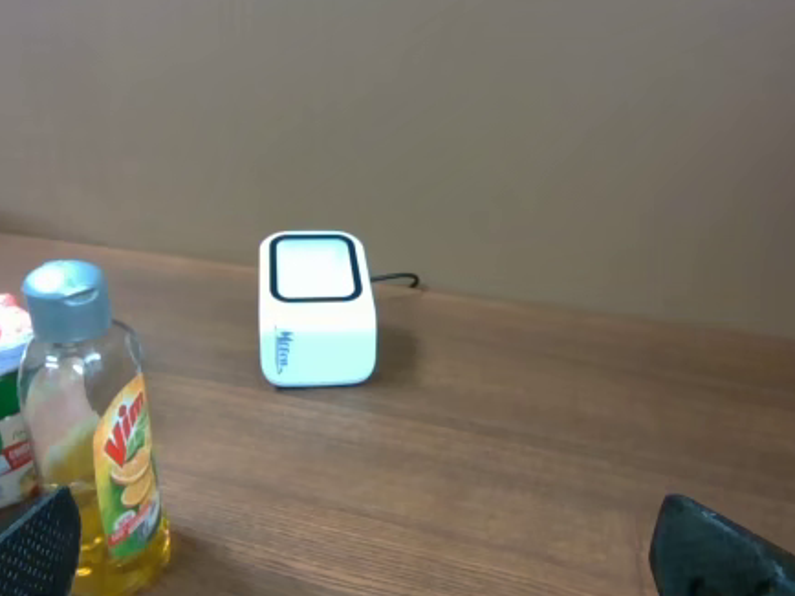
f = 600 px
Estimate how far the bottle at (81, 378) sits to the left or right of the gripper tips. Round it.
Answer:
left by 12 cm
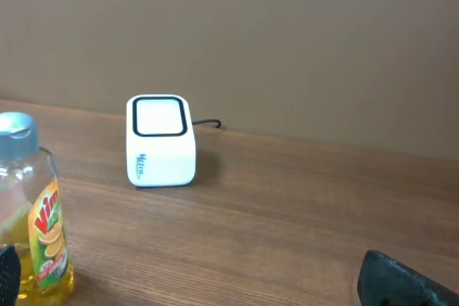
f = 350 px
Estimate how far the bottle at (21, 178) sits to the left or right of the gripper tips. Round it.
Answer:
left by 12 cm
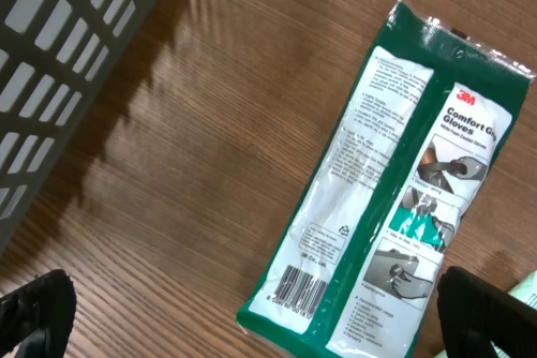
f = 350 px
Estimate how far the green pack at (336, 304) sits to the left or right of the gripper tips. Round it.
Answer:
right by 6 cm
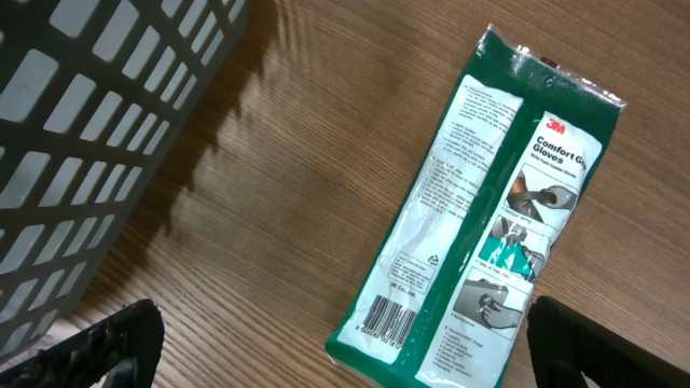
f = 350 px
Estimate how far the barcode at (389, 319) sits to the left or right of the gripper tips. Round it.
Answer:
right by 3 cm
